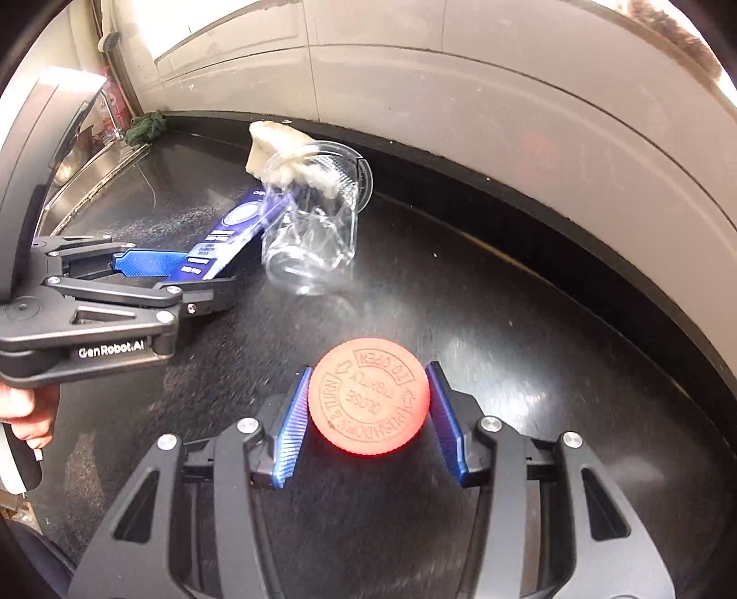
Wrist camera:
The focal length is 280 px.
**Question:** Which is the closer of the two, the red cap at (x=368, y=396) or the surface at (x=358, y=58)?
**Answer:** the red cap at (x=368, y=396)

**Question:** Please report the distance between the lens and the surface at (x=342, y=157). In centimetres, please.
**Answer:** 13.9 centimetres

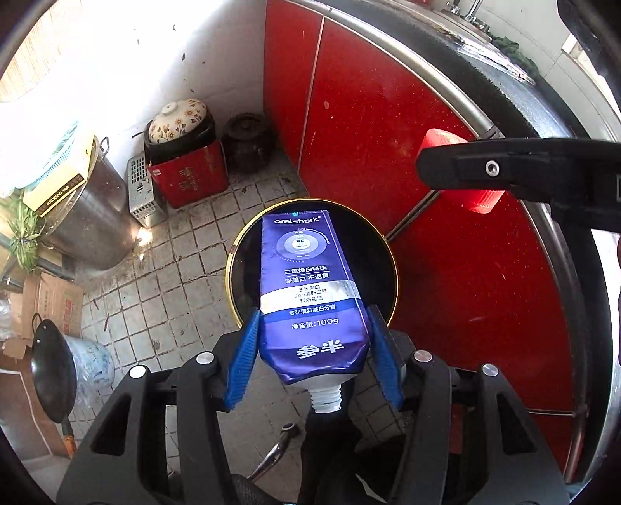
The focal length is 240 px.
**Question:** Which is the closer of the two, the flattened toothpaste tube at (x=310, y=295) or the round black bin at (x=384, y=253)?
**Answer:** the flattened toothpaste tube

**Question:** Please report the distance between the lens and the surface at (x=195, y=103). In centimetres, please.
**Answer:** 63.2 centimetres

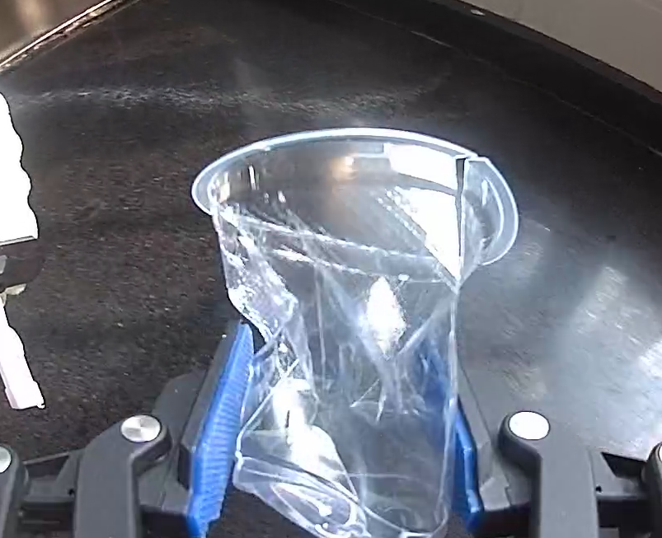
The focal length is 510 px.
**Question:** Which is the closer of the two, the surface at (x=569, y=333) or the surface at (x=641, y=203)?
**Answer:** the surface at (x=569, y=333)

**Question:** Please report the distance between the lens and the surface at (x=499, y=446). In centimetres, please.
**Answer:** 7.9 centimetres

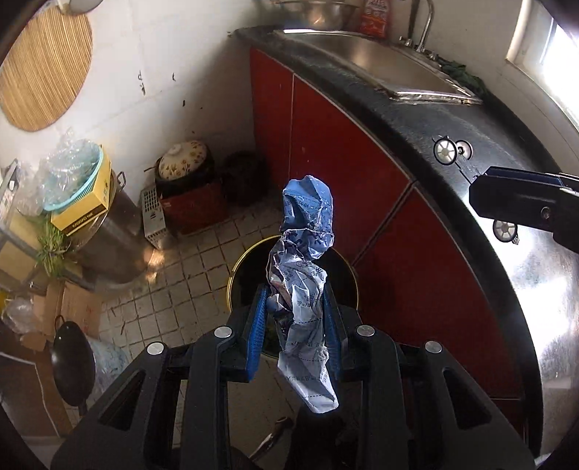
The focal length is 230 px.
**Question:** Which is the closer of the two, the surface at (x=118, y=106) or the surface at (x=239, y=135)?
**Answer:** the surface at (x=118, y=106)

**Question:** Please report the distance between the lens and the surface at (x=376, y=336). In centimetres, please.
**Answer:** 7.2 centimetres

